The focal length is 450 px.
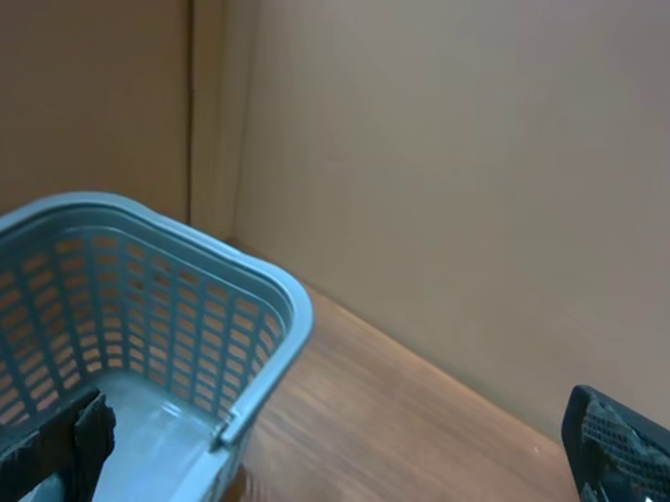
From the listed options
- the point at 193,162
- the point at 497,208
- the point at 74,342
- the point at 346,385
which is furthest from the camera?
the point at 193,162

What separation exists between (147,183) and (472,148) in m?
0.471

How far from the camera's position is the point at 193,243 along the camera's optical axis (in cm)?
45.2

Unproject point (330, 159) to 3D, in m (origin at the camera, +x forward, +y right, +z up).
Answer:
(0.721, -0.007, 0.145)

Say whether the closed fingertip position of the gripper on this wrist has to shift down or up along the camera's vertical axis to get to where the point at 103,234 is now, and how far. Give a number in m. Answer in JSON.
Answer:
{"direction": "up", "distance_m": 0.051}

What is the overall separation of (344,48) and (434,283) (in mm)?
372

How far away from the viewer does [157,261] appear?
47.9 cm

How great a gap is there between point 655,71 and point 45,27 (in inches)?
24.79

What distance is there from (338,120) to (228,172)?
0.245m

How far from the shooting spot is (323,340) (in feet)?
2.475

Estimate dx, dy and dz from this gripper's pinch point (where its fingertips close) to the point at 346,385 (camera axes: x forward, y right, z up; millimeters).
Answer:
(596, 19, -172)

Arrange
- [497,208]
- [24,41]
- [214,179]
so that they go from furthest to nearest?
[214,179] > [497,208] > [24,41]

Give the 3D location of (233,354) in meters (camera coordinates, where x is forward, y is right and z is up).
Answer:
(0.495, -0.110, -0.114)

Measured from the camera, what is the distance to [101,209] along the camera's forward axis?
47.0 centimetres

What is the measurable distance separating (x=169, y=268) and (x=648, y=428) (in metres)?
0.463

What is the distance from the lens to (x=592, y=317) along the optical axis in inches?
23.31

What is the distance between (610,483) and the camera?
8.0 cm

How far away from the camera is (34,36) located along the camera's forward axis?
0.464 m

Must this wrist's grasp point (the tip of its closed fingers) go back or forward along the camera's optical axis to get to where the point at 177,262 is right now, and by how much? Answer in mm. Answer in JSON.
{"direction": "forward", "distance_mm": 373}

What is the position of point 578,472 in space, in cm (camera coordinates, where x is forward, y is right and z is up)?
(8.9, 4.9, -4.4)

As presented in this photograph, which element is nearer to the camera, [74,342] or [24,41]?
[24,41]

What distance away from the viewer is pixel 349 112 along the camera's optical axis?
0.668m

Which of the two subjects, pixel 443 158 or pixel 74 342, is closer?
pixel 74 342

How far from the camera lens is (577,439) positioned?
0.089m

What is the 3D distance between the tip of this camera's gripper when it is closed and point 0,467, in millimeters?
57

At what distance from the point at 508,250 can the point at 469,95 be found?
0.214m

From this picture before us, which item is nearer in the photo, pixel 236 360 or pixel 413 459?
pixel 236 360
